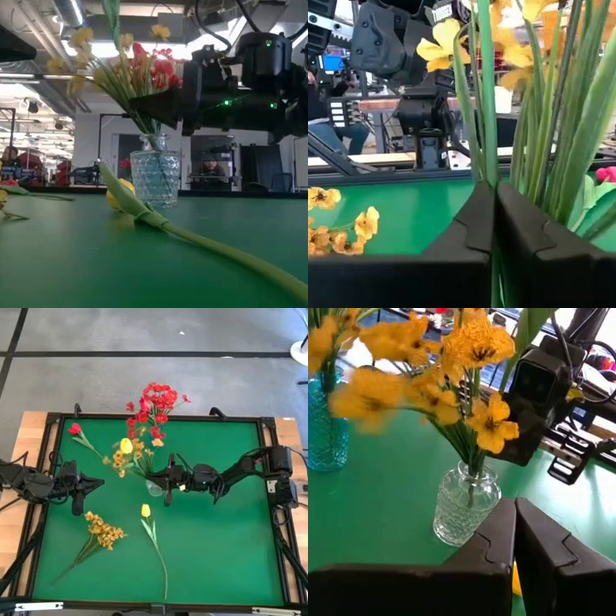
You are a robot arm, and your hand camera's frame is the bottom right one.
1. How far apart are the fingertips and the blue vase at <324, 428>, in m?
0.318 m
